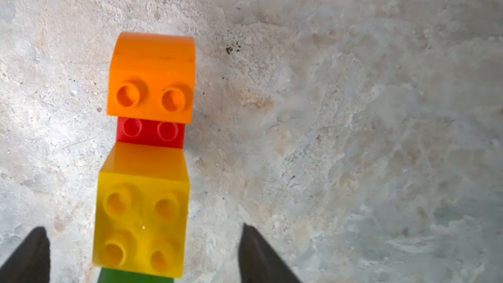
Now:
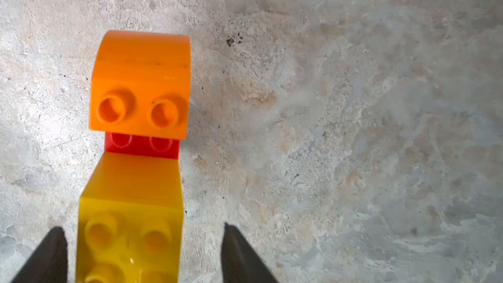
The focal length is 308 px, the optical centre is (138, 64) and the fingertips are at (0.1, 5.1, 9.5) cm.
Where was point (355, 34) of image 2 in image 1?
[344, 43]
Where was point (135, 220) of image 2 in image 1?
[147, 191]
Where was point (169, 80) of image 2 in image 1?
[177, 71]
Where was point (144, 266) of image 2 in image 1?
[154, 232]
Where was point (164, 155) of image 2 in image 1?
[170, 144]
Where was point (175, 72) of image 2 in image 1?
[183, 65]
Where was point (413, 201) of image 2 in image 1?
[404, 202]
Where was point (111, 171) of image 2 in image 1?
[124, 154]
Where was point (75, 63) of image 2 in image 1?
[84, 69]
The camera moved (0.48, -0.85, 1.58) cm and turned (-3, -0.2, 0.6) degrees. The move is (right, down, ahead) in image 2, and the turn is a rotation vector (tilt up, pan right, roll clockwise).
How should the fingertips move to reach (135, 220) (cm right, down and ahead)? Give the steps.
Same point in image 1: (147, 191)
Lens distortion: small
With the camera's turn undone = (147, 191) rotated by (3, 0.2, -0.6) degrees = (149, 172)
Parallax in y = 172 - 220 = -48 px
Pixels from centre = 172 - 64 = 108 px
Depth = (focal length * move down - pixels from centre * move ahead) / parallax = (308 * (-0.85) - 108 * 1.58) / (-48) = (-261.8 - 170.64) / (-48) = -432.44 / (-48) = 9.0 cm
Right of the camera ≈ -0.1 cm
Down from the camera ≈ 4.3 cm
Offset = (right, down, depth) - fingertips = (-0.1, 4.3, 9.0) - (0.1, 5.1, 9.5) = (-0.2, -0.8, -0.5) cm
Would the fingertips close on that exact spot? yes
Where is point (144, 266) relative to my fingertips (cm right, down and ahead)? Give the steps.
Same point in image 1: (154, 232)
Lens distortion: small
With the camera's turn undone = (154, 232) rotated by (3, 0.2, -0.6) degrees = (156, 211)
Parallax in y = 211 - 266 = -55 px
Pixels from centre = 211 - 64 = 147 px
Depth = (focal length * move down - pixels from centre * move ahead) / parallax = (308 * (-0.85) - 147 * 1.58) / (-55) = (-261.8 - 232.26) / (-55) = -494.06 / (-55) = 9.0 cm
Right of the camera ≈ 0.2 cm
Down from the camera ≈ 5.5 cm
Offset = (right, down, depth) - fingertips = (0.2, 5.5, 9.0) - (0.1, 5.1, 9.5) = (0.1, 0.4, -0.5) cm
Would the fingertips close on that exact spot? yes
